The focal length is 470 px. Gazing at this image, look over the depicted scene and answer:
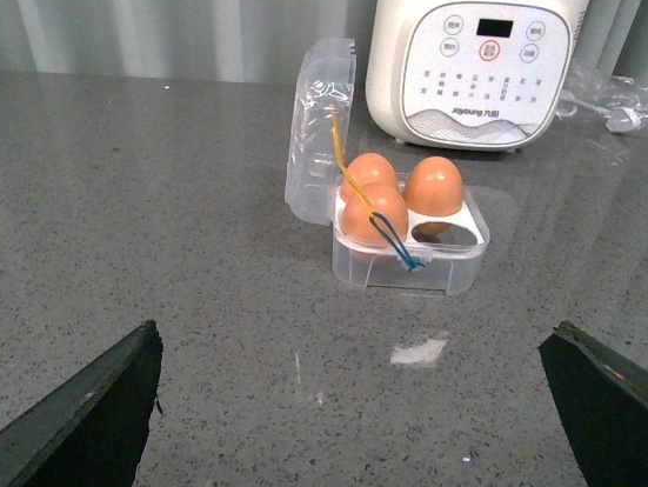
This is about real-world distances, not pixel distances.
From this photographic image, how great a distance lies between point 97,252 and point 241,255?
10.2 cm

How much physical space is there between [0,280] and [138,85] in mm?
481

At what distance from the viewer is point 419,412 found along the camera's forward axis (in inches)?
9.01

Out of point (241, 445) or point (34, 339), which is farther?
point (34, 339)

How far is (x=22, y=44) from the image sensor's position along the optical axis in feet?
2.303

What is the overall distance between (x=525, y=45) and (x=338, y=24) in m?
0.334

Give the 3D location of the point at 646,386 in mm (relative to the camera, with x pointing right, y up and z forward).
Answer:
(54, -24, 79)

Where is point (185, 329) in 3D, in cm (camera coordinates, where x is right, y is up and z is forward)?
(-7.9, -4.9, 26.5)

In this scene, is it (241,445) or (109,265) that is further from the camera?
(109,265)

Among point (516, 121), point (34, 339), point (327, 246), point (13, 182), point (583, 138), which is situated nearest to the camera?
point (34, 339)

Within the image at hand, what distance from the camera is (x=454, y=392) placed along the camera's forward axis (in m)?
0.241

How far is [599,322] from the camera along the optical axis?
29.5 cm

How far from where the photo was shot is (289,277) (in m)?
0.313

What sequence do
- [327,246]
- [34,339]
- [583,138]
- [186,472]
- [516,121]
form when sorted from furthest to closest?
[583,138]
[516,121]
[327,246]
[34,339]
[186,472]

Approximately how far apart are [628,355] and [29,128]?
59.5 centimetres

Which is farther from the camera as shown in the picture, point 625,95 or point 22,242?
point 625,95

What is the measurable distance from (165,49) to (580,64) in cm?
61.2

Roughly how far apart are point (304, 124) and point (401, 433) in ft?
0.520

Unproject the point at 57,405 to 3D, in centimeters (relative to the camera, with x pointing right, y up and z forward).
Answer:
(-4.2, -2.5, 7.2)

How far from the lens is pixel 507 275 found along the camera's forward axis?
33.1 cm

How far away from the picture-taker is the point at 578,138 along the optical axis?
0.590 m

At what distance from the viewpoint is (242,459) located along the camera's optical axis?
0.663ft

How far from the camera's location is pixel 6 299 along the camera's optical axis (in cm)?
27.8
